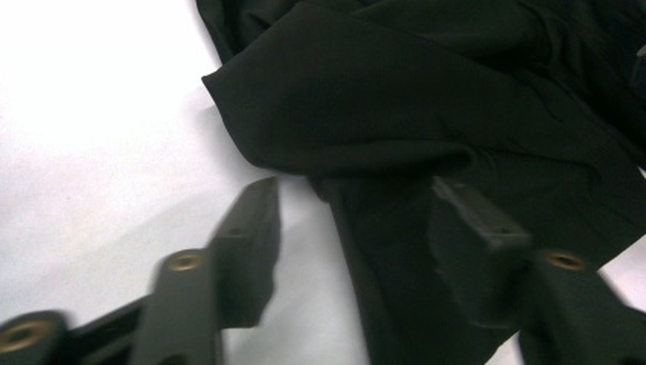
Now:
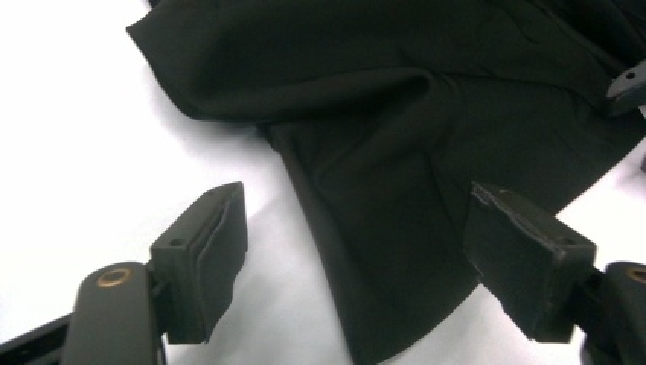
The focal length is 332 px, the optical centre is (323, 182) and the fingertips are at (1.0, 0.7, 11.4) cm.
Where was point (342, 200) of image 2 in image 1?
[381, 255]
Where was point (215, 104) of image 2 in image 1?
[277, 155]
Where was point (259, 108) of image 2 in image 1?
[317, 163]
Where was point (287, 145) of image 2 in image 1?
[337, 199]
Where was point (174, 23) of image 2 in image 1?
[247, 79]
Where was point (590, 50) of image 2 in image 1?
[607, 130]
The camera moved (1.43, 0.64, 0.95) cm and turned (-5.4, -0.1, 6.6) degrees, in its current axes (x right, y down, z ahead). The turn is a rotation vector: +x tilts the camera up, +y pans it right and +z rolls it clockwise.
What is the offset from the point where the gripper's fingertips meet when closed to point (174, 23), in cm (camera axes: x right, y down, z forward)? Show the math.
Match in image 1: (247, 79)
Lens distortion: small
Corrected for the turn = (247, 79) rotated by (5.4, 0.1, -6.6) degrees = (232, 54)
Shift in x = 232 - 174 = 58 px
Pixels from centre = 232 - 323 = -91 px
Depth = (focal length * move right - pixels from centre * move ahead) / shift = (332 * 1.43 - (-91) * 0.95) / 58 = (474.76 - (-86.45)) / 58 = 561.21 / 58 = 9.7 cm
Right of the camera = (x - centre x) * depth / focal length = (174 - 323) * 9.7 / 332 = -4.4 cm
Down from the camera = (y - centre y) * depth / focal length = (23 - 182) * 9.7 / 332 = -4.6 cm
From the fingertips = (right, down, depth) - fingertips = (-4.4, -4.6, 9.7) - (1.0, 0.7, 11.4) = (-5.4, -5.3, -1.7) cm
Between the fingers? no
